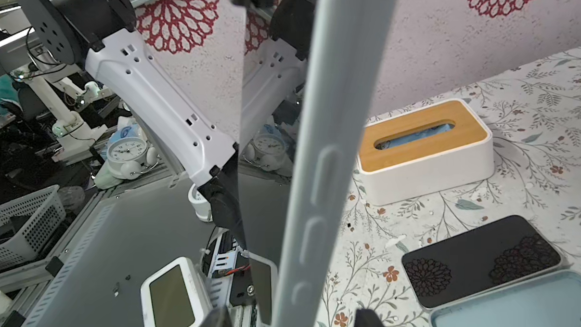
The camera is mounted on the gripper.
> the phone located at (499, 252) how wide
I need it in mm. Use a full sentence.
Measured across, the phone located at (499, 252) comes to 67 mm.
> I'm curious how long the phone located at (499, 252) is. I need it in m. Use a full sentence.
Tip to tip, the phone located at (499, 252) measures about 0.147 m.
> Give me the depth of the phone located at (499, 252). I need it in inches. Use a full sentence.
The estimated depth of the phone located at (499, 252) from the camera is 14.0 in.
